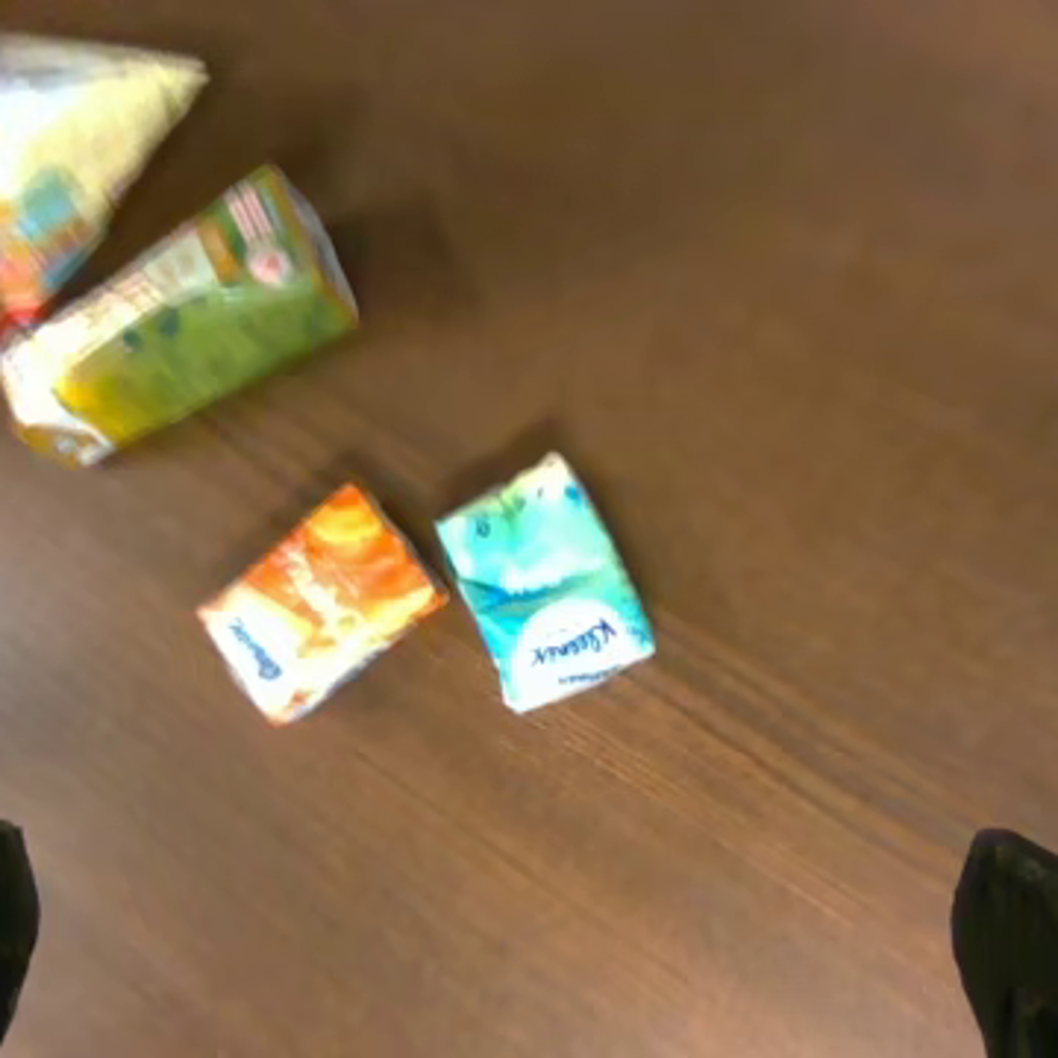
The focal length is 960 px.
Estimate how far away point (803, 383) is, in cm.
34.6
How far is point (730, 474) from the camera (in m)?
0.344
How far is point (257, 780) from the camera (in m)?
0.352
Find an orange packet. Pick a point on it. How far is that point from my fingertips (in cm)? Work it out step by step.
Where the fingertips would meet: pixel (489, 875), depth ≈ 9.5 cm
Orange packet: pixel (318, 606), depth ≈ 32.9 cm
Forward = object depth − fingertip depth = 32.9 − 9.5 = 23.4 cm
Right of the fingertips ≈ -5.9 cm
Down from the fingertips ≈ -0.7 cm
Total distance = √(forward² + right² + down²) = √(23.4² + (-5.9)² + (-0.7)²) = 24.1 cm
